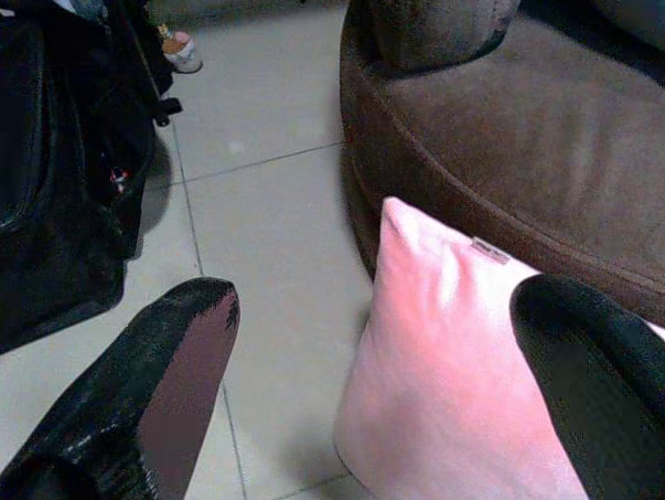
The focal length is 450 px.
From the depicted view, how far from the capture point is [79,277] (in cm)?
62.4

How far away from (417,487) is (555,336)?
37.2 cm

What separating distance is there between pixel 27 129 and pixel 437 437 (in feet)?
1.918

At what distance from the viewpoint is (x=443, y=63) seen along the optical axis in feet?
1.302

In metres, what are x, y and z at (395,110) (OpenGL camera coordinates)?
(0.058, 0.127, -0.412)

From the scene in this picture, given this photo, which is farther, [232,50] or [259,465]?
[232,50]

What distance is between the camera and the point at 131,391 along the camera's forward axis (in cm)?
6.2

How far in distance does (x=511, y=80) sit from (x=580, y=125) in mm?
73

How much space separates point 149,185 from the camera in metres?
0.831

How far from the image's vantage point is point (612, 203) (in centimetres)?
31.3

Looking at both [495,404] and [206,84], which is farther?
[206,84]

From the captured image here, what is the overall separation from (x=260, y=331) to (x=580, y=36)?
1.715ft

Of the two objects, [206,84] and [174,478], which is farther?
[206,84]

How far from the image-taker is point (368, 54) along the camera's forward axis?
45.4 centimetres

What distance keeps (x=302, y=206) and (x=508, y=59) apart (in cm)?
45.6

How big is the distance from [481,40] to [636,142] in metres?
0.151

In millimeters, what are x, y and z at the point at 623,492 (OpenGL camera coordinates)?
(44, -36, -66)

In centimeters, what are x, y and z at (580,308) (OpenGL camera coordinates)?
(4.3, -1.0, -7.7)

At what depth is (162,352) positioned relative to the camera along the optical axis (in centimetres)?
6.8

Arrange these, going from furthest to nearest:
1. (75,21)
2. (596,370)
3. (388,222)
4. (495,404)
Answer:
(75,21) > (388,222) > (495,404) > (596,370)

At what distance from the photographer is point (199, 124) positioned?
3.000 feet

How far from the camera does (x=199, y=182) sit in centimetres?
83.3

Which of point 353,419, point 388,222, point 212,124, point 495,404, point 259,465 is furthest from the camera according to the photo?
point 212,124
